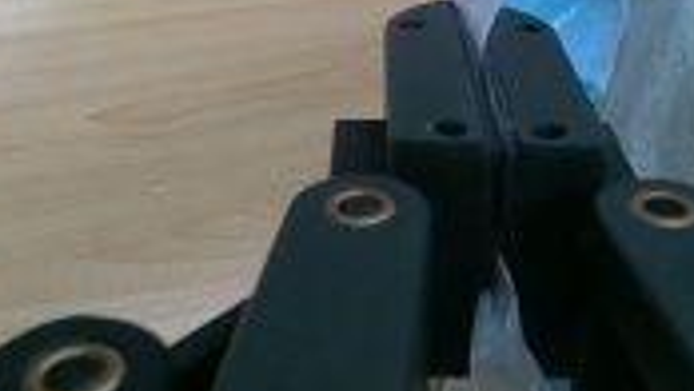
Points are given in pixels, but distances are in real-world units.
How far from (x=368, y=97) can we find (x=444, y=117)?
11.73 inches

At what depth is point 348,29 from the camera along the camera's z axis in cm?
41.1

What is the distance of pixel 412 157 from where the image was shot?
8.6 cm

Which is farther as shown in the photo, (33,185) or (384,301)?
(33,185)

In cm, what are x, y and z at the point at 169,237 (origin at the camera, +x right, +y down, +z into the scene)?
(-5.9, 1.3, 30.2)

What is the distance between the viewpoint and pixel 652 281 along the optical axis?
6.6 centimetres

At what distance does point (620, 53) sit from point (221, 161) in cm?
19.7

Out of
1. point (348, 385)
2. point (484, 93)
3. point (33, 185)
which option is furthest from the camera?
point (33, 185)

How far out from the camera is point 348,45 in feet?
1.32

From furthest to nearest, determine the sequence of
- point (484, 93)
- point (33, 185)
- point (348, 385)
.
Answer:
point (33, 185)
point (484, 93)
point (348, 385)

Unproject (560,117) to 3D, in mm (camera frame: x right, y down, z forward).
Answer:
(23, -8, 90)

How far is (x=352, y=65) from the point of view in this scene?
1.298ft

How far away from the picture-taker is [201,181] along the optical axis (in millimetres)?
322

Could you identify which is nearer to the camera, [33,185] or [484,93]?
[484,93]

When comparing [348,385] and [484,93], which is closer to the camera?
[348,385]

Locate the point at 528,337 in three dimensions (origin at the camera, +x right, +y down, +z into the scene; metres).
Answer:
(0.019, 0.014, 0.090)

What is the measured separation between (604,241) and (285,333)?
0.092 ft

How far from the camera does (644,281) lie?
0.07 m

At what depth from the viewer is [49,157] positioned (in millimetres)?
305

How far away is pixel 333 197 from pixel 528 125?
24 millimetres

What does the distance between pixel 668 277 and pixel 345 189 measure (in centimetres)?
2.8

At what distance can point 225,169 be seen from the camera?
1.083 ft
